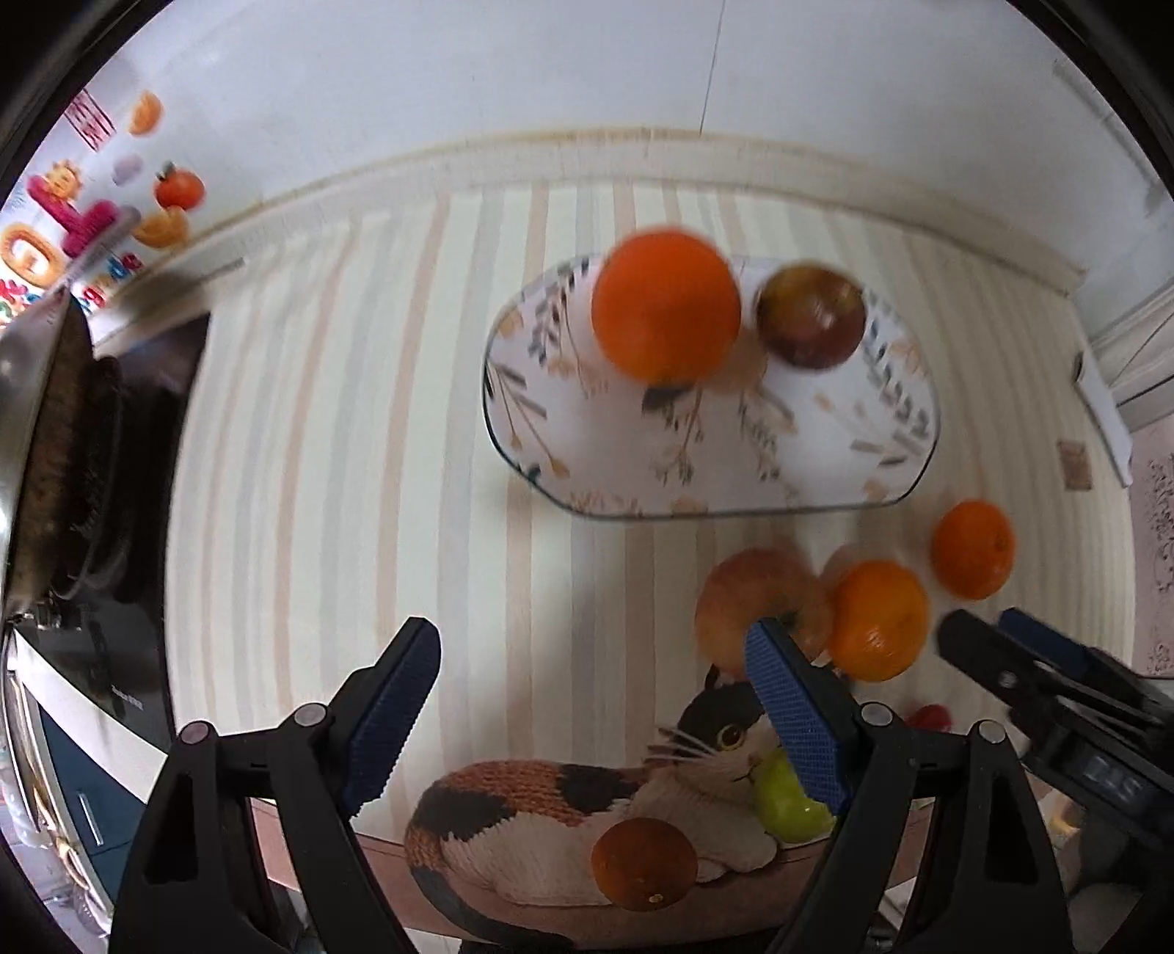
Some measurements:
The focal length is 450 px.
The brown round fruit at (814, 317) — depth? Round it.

Roughly 8 in.

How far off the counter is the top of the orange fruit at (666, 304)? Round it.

Roughly 3 in.

